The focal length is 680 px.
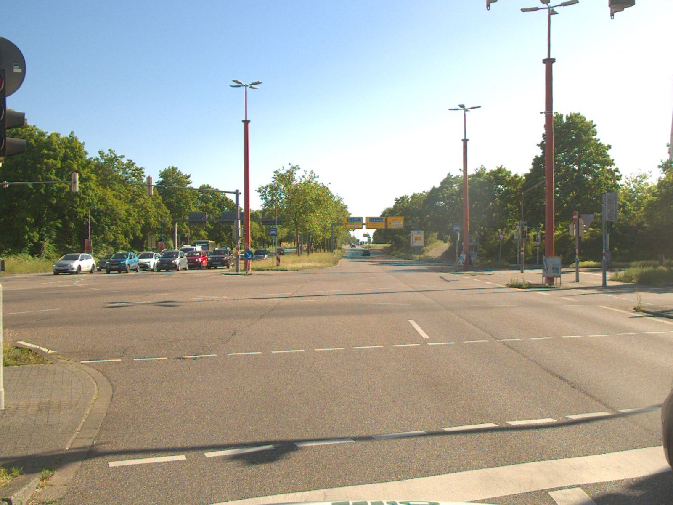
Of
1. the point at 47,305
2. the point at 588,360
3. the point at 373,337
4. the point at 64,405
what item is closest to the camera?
the point at 64,405

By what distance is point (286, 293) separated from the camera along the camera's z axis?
955 inches

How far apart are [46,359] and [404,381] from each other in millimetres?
5111

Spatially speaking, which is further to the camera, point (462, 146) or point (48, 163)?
point (48, 163)

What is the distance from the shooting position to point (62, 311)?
17.3 meters

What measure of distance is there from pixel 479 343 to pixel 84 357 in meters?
6.40

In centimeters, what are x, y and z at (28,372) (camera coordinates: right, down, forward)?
(-399, 148, 889)

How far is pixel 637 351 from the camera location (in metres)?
10.9

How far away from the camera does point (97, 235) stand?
74.6 meters

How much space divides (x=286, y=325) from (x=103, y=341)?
3.83 metres

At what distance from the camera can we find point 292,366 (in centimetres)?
945

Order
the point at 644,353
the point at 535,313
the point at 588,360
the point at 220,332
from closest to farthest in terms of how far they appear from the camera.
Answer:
the point at 588,360, the point at 644,353, the point at 220,332, the point at 535,313

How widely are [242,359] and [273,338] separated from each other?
213 cm

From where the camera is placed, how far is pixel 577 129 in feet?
216

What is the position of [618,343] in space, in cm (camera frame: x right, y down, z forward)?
(492, 151, 1177)

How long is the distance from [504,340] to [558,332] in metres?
1.83

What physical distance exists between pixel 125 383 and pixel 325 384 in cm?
240

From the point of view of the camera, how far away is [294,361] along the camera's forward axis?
976 centimetres

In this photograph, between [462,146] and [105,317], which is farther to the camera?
[462,146]

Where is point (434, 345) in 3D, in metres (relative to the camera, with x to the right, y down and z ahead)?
(1.66, 1.50, 11.48)

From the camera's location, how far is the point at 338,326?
45.6 ft

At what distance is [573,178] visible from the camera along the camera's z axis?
61428 mm

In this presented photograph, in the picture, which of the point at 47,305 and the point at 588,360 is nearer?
the point at 588,360
